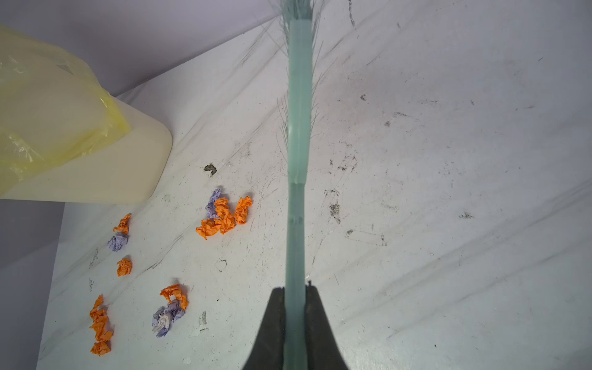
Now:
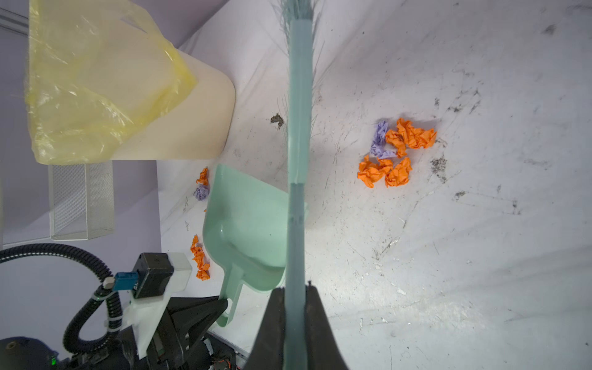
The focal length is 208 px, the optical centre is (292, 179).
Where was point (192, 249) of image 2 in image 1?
[93, 313]
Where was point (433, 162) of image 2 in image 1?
[331, 207]
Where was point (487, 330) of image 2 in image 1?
[376, 350]
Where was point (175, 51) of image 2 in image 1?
[111, 99]
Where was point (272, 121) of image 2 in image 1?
[205, 170]
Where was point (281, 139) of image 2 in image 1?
[212, 186]
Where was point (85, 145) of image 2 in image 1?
out of view
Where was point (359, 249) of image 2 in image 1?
hidden
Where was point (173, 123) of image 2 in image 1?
[96, 164]
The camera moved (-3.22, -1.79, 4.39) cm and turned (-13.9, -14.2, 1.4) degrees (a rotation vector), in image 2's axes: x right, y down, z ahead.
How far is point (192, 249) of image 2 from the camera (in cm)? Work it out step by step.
In image 1: (93, 313)
Lens distortion: small, but non-square pixels can throw off triangulation
Depth ≈ 52.8 cm
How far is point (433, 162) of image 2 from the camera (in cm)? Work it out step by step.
In image 1: (331, 207)
Lens distortion: small
With the camera's turn undone = (331, 207) rotated by (13.9, 14.2, -1.4) degrees = (388, 155)
Shift in x = 388 - 433 = -45 px
Pixels from centre = 388 - 292 = 96 px
Depth = (focal length * move right - pixels from centre * move ahead) / shift = (208 * (-3.22) - 96 * 4.39) / (-45) = (-669.76 - 421.44) / (-45) = -1091.2 / (-45) = 24.2 cm
